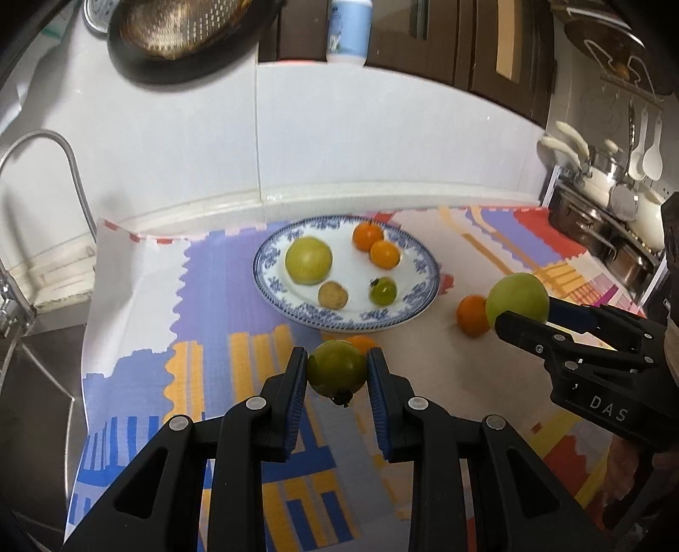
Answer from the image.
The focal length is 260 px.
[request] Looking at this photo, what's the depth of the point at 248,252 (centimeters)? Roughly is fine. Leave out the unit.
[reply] 32
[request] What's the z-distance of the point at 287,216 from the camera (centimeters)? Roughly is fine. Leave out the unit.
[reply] 37
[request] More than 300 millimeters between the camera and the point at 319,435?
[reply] Nope.
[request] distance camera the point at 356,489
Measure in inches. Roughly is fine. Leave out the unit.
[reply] 5
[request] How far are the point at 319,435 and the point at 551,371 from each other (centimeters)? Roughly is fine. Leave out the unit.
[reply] 15
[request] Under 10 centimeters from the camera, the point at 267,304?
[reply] Nope.
